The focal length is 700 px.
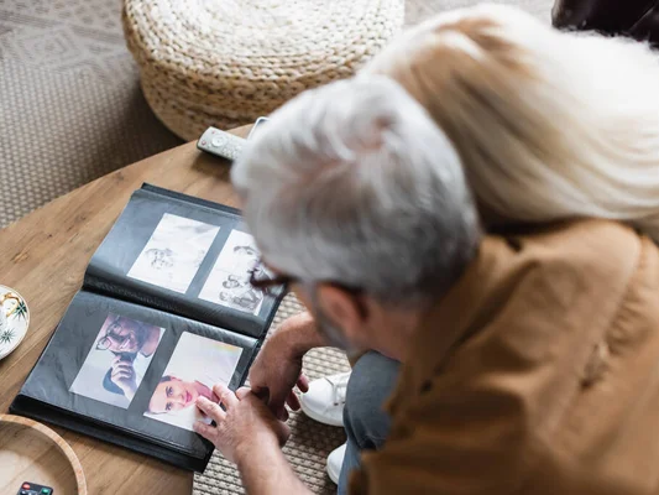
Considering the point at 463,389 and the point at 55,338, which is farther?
the point at 55,338

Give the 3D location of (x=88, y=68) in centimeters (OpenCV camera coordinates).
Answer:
(-73, -54, 213)

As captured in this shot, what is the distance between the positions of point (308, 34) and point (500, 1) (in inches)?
41.2

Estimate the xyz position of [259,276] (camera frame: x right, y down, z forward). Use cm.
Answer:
(-11, 5, 112)

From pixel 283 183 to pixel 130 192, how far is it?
0.70 meters

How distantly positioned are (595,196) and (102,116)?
1679 mm

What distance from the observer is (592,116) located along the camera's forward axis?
625mm

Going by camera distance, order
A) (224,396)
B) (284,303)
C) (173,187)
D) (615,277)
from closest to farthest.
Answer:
(615,277), (224,396), (173,187), (284,303)

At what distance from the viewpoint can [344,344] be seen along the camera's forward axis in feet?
2.44

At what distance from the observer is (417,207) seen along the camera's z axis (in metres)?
0.55

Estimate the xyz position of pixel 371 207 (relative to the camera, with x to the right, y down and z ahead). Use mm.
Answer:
(33, -32, 550)

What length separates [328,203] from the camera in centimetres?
56

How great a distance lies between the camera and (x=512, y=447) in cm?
59

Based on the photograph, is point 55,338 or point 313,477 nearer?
point 55,338

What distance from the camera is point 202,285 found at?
3.63 feet

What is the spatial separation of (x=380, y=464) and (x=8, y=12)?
2131mm

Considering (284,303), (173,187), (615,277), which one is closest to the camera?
(615,277)

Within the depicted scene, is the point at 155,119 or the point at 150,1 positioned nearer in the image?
the point at 150,1

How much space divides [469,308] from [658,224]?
23 centimetres

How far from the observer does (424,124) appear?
1.86 feet

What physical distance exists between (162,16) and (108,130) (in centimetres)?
47

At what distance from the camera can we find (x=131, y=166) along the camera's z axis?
1240 millimetres

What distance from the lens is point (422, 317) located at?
2.13 ft
